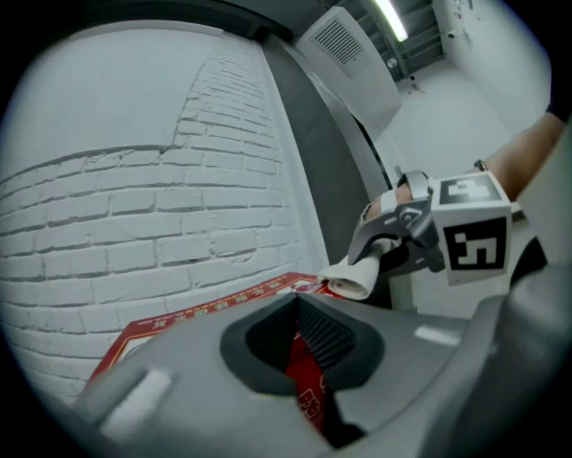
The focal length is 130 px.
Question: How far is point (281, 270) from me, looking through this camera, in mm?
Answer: 396

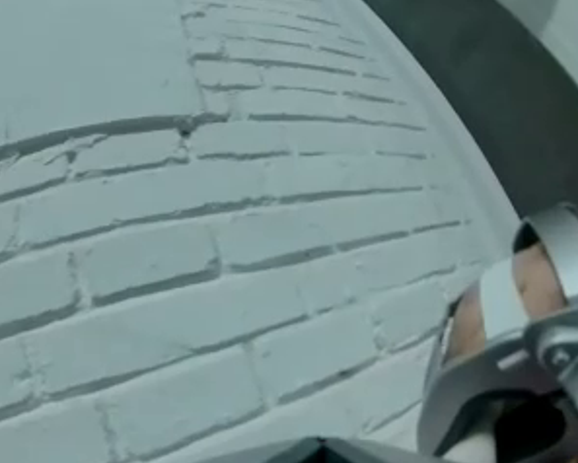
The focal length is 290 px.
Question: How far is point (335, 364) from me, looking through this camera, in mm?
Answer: 250

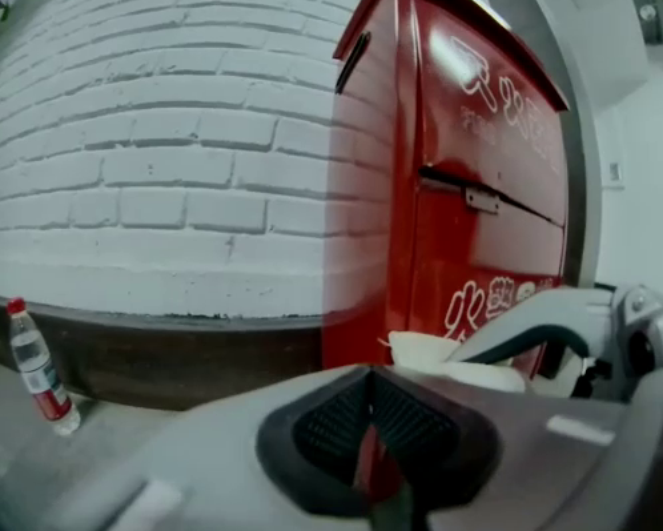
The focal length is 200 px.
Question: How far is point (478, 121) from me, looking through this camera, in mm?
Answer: 104

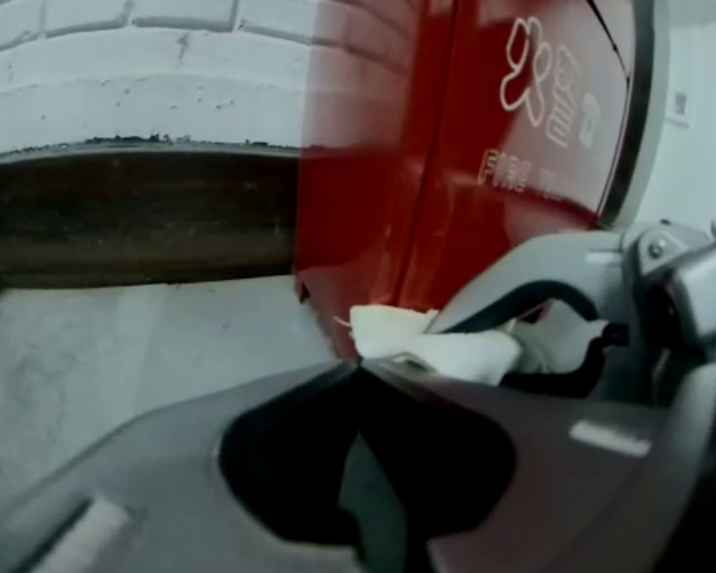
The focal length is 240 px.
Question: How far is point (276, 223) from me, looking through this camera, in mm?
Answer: 265

